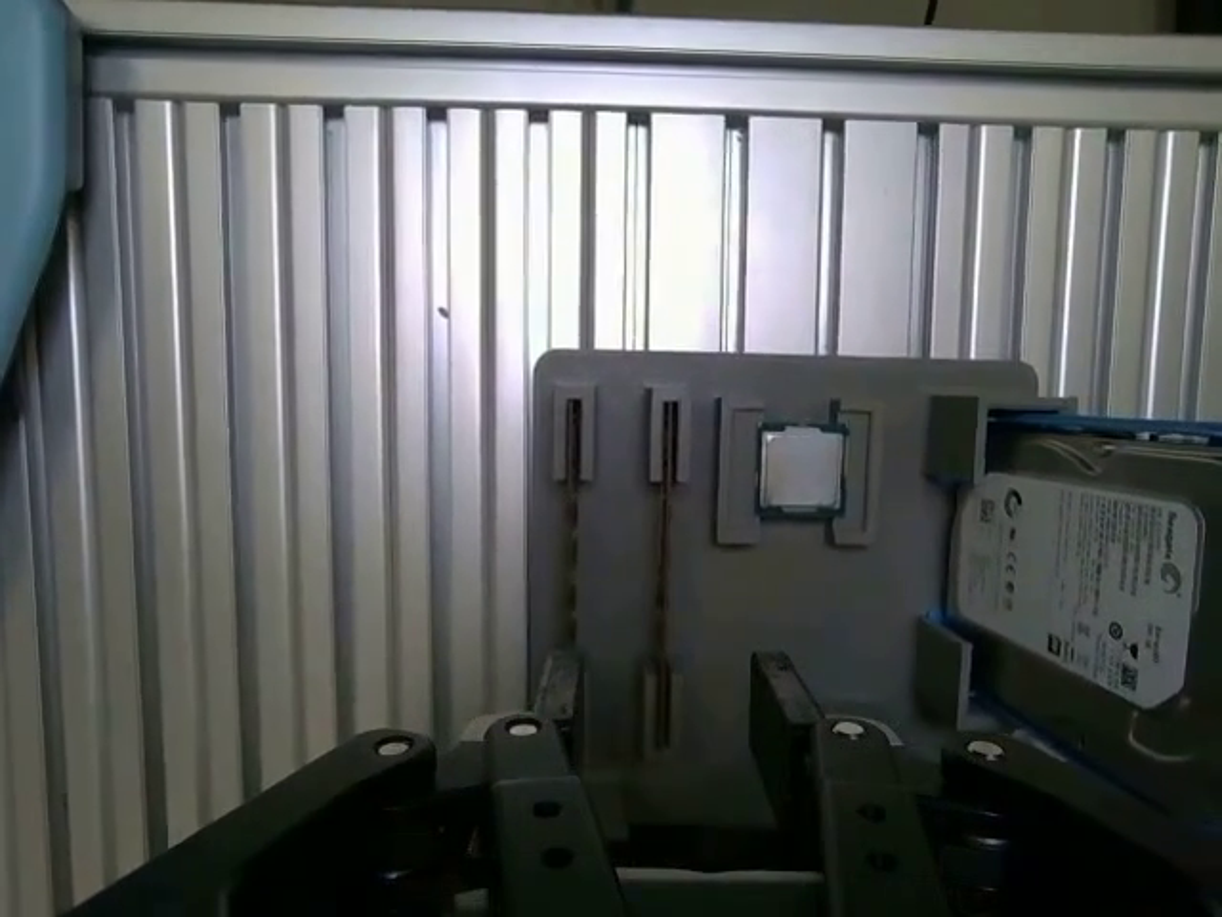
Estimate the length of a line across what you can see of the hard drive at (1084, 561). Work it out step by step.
Real size: about 10.1 cm
Edge pixels: (1084, 426), (1084, 753)
Size in pixels = 753 - 426 = 327 px
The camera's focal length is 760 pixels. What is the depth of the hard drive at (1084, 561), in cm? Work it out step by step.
Depth = focal length * real size / size in pixels = 760 * 10.1 / 327 = 23.5 cm
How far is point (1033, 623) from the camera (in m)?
0.253
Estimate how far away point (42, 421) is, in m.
0.298
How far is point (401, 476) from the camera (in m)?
0.307
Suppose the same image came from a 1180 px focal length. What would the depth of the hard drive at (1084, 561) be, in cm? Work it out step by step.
Depth = focal length * real size / size in pixels = 1180 * 10.1 / 327 = 36.4 cm
